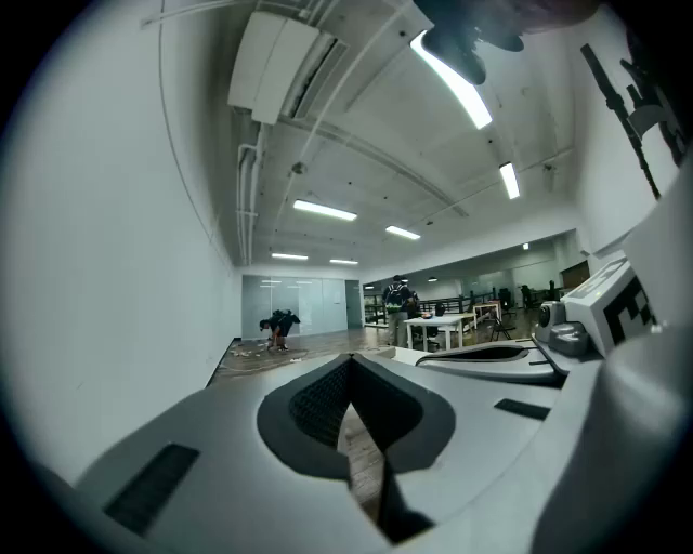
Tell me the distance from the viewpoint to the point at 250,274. 543.1 centimeters.
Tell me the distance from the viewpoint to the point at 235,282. 499.1 centimeters.
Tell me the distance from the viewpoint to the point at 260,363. 279.5 centimeters.
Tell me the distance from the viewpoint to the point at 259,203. 362.9 centimeters.
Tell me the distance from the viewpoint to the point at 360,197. 369.6 centimeters.
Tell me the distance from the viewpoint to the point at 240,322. 492.1 centimeters.
